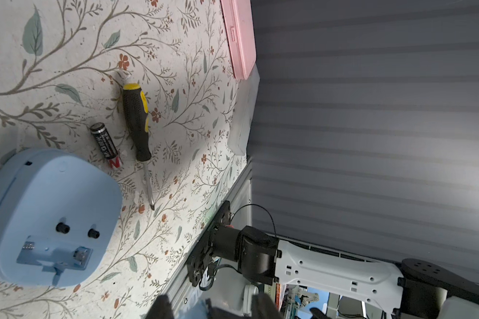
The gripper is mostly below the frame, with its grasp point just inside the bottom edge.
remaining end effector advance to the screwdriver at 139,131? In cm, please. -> about 19.2 centimeters
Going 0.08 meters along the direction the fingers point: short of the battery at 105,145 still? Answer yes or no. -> yes
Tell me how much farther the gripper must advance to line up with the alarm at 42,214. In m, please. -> about 0.069 meters
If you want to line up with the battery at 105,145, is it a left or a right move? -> left
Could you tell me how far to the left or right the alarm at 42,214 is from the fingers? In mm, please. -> 111 millimeters left
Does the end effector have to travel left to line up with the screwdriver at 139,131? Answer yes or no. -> yes
